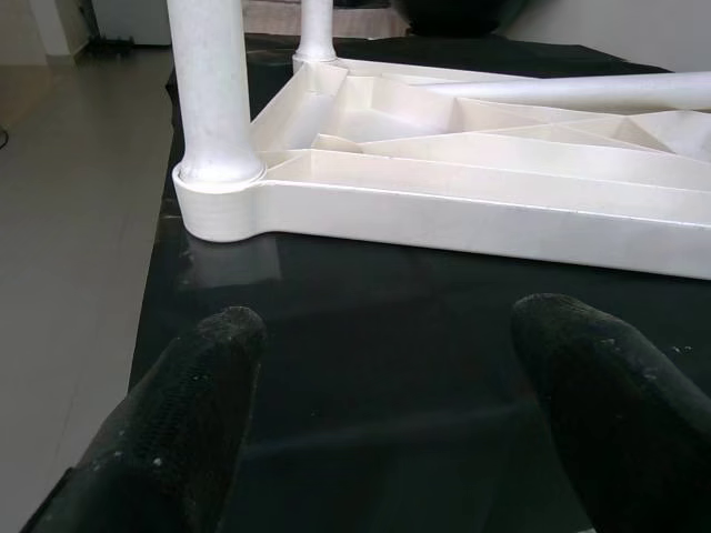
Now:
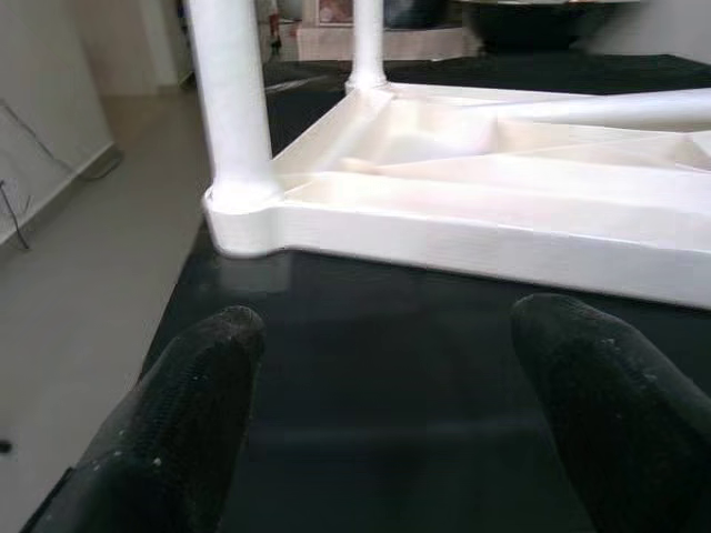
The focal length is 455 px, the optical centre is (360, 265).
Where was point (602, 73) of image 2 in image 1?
[530, 59]
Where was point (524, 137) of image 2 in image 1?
[484, 116]
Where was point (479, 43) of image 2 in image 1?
[407, 25]
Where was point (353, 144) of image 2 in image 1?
[316, 120]
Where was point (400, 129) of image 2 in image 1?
[357, 106]
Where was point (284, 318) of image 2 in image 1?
[285, 307]
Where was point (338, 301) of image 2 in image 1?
[339, 286]
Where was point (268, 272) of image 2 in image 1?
[254, 258]
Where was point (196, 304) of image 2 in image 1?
[178, 298]
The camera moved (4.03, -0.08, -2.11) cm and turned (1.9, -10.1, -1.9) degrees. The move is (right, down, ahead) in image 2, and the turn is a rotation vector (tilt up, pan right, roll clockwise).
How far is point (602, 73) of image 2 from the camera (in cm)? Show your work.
Same point in image 1: (530, 59)
Lens distortion: small
With the camera's turn undone = (530, 59) rotated by (-1.9, 10.1, 1.9) degrees = (633, 67)
Parallax in x = 633 - 602 = 31 px
Pixels from centre = 633 - 360 = 273 px
Depth = (focal length * move right - pixels from centre * move ahead) / parallax = (455 * 4.03 - 273 * (-2.11)) / 31 = (1833.65 - (-576.03)) / 31 = 2409.68 / 31 = 77.7 cm
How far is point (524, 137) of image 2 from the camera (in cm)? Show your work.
Same point in image 1: (484, 116)
Lens distortion: small
With the camera's turn undone = (484, 116) rotated by (-1.9, 10.1, 1.9) degrees = (579, 129)
Parallax in x = 579 - 524 = 55 px
Pixels from centre = 579 - 360 = 219 px
Depth = (focal length * move right - pixels from centre * move ahead) / parallax = (455 * 4.03 - 219 * (-2.11)) / 55 = (1833.65 - (-462.09)) / 55 = 2295.74 / 55 = 41.7 cm
